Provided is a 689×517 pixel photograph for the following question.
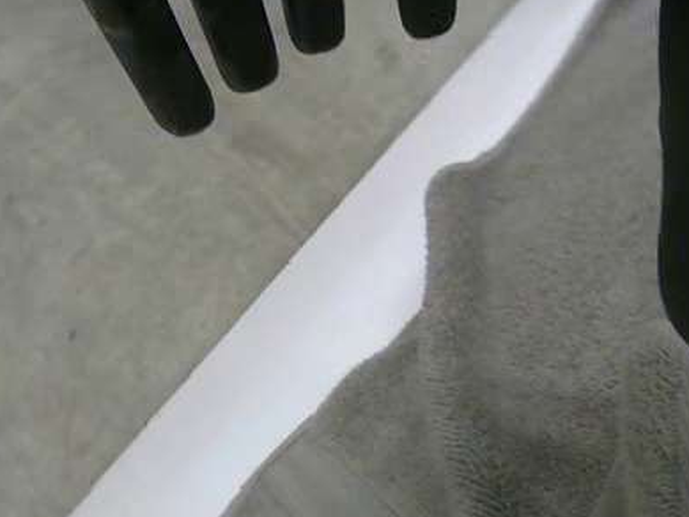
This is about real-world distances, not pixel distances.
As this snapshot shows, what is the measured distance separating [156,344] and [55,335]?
82 millimetres

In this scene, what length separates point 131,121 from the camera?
2.115ft

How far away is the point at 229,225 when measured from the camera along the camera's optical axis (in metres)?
0.68

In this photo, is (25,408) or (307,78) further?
(307,78)

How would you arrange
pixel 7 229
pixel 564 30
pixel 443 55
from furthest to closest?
pixel 443 55
pixel 564 30
pixel 7 229

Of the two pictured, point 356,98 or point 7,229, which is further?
point 356,98

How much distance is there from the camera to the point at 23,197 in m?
0.61

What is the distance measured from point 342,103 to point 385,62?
7.3 centimetres

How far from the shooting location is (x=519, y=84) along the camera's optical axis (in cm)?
65.5

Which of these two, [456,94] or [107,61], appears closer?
[107,61]

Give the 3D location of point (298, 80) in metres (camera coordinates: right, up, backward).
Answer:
(-0.045, 0.181, -0.713)

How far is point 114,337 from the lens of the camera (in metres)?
0.64

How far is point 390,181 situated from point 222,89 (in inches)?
7.19

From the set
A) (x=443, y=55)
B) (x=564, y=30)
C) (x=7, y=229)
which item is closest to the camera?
(x=7, y=229)

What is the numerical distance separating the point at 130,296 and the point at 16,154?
0.487 ft

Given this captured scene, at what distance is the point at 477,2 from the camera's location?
81.3 centimetres

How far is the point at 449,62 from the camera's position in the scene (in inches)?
31.21

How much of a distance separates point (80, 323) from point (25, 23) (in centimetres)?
25.5

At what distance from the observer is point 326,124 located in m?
0.73

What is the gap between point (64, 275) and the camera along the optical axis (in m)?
0.62

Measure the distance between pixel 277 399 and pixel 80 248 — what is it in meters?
0.24

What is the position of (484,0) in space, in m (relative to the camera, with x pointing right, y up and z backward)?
(0.169, 0.312, -0.817)

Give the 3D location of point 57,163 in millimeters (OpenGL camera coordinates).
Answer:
(-240, 81, -618)
